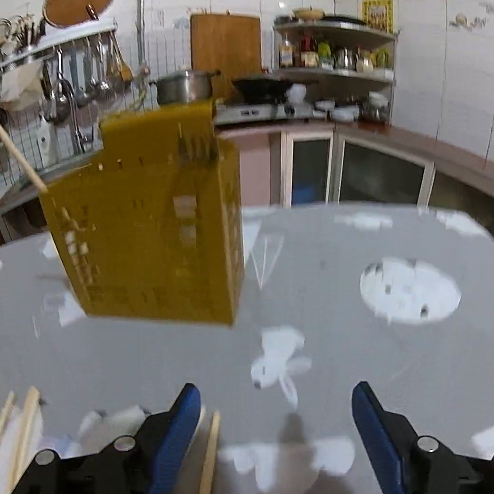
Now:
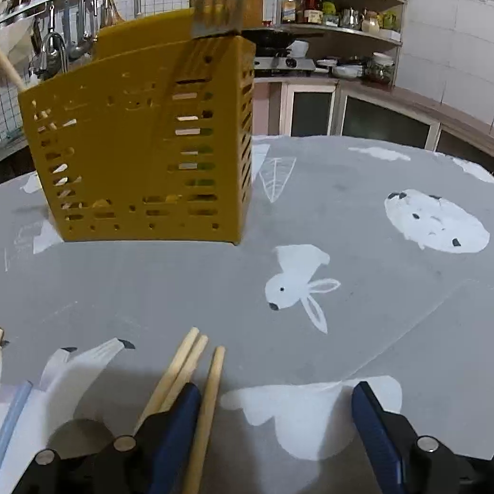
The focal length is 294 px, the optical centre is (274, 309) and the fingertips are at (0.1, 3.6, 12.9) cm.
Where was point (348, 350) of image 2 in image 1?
[314, 418]
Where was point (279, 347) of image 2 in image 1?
[260, 416]
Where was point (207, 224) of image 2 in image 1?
[206, 312]
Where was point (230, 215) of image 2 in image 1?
[224, 306]
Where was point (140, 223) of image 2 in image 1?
[151, 307]
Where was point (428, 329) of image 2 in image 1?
[385, 398]
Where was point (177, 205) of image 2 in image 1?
[180, 296]
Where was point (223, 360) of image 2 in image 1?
[219, 421]
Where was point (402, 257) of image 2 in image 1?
[370, 332]
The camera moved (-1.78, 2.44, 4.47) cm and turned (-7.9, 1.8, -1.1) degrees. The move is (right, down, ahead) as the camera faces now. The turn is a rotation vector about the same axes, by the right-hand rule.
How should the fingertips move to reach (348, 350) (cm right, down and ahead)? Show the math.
In image 1: (314, 418)
Lens distortion: small
Corrected for the turn = (314, 418) rotated by (7.9, -1.8, 1.1) degrees = (302, 374)
Parallax in x = 302 - 348 = -46 px
Pixels from centre = 302 - 274 = 28 px
Depth = (focal length * move right - pixels from centre * move ahead) / parallax = (294 * (-1.78) - 28 * 4.47) / (-46) = (-523.32 - 125.16) / (-46) = -648.48 / (-46) = 14.1 cm
Right of the camera: about 3.7 cm
Down from the camera: about 2.0 cm
From the fingertips = (right, down, depth) - fingertips = (3.7, 2.0, 14.1) - (0.1, 3.6, 12.9) = (3.6, -1.6, 1.2) cm
Would closing now pinch that exact spot? no
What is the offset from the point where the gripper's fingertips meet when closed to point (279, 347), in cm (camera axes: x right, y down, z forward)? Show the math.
In image 1: (260, 416)
Lens distortion: small
Corrected for the turn = (260, 416) rotated by (7.9, -1.8, 1.1) degrees = (250, 372)
Parallax in x = 250 - 279 = -29 px
Pixels from centre = 250 - 274 = -24 px
Depth = (focal length * move right - pixels from centre * move ahead) / parallax = (294 * (-1.78) - (-24) * 4.47) / (-29) = (-523.32 - (-107.28)) / (-29) = -416.04 / (-29) = 14.3 cm
Right of the camera = (x - centre x) * depth / focal length = (279 - 274) * 14.3 / 294 = 0.2 cm
Down from the camera = (y - centre y) * depth / focal length = (347 - 309) * 14.3 / 294 = 1.8 cm
From the fingertips = (right, down, depth) - fingertips = (0.2, 1.8, 14.3) - (0.1, 3.6, 12.9) = (0.1, -1.8, 1.4) cm
Would closing now pinch that exact spot? no
